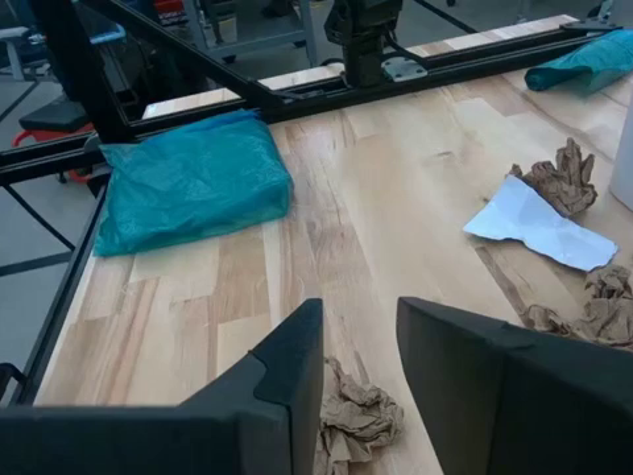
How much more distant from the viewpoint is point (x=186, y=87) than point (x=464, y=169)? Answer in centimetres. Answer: Along the viewing axis, point (x=186, y=87) lies beyond point (x=464, y=169) by 197.6 centimetres.
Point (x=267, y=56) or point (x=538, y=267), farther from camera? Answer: Of the two, point (x=267, y=56) and point (x=538, y=267), the farther is point (x=267, y=56).
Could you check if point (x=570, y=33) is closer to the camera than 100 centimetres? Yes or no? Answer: yes
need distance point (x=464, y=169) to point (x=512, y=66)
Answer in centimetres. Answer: The real-world distance between point (x=464, y=169) and point (x=512, y=66) is approximately 27.4 centimetres.
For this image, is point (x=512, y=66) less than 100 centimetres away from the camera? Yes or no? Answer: yes
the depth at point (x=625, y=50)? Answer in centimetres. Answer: From where the picture was taken, point (x=625, y=50) is about 54.3 centimetres away.
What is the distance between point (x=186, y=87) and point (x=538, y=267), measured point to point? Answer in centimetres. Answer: In the real scene, point (x=186, y=87) and point (x=538, y=267) are separated by 244.3 centimetres, point to point.
